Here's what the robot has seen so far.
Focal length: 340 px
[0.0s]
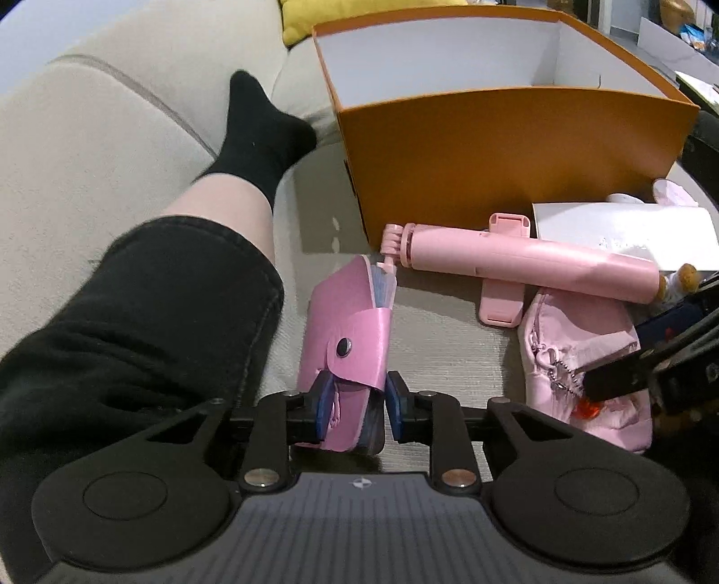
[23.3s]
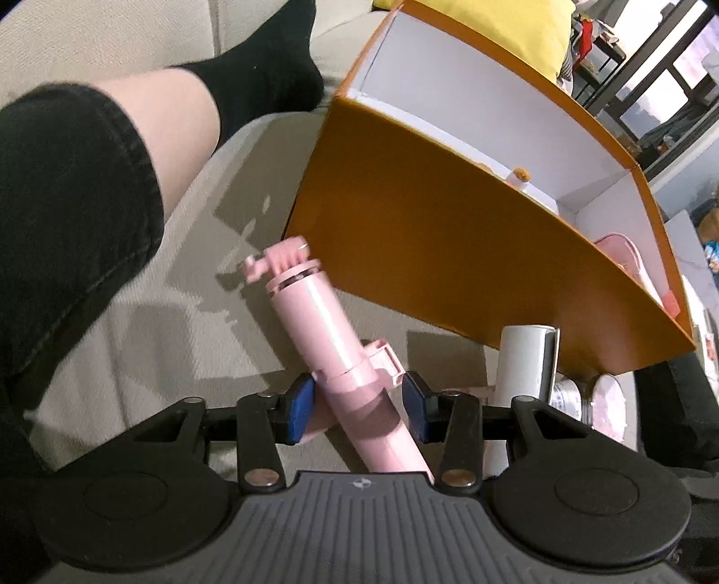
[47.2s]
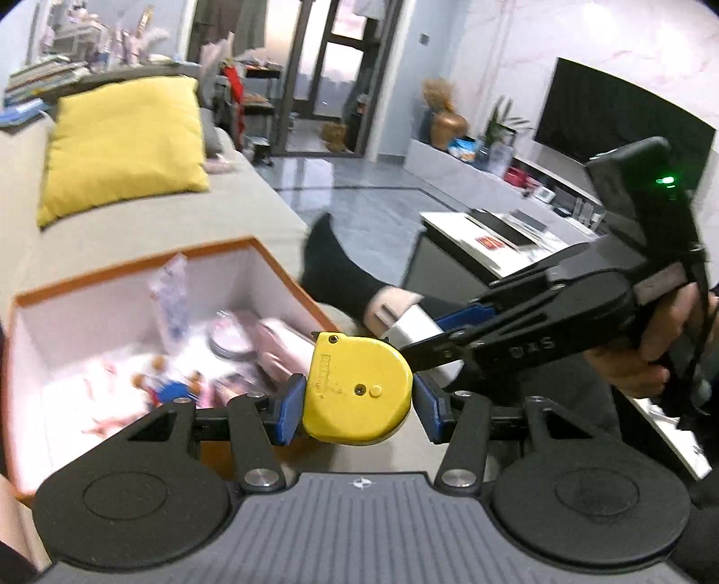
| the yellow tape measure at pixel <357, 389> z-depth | 6 inches |
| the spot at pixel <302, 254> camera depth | 23 inches |
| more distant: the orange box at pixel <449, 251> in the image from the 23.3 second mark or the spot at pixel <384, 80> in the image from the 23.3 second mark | the spot at pixel <384, 80> in the image from the 23.3 second mark |
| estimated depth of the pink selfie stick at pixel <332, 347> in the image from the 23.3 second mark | 6 inches |
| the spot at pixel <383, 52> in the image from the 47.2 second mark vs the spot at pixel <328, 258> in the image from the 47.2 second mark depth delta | 68 inches |
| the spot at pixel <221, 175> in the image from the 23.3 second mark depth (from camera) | 8 inches |
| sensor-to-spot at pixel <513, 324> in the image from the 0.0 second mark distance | 8 inches |
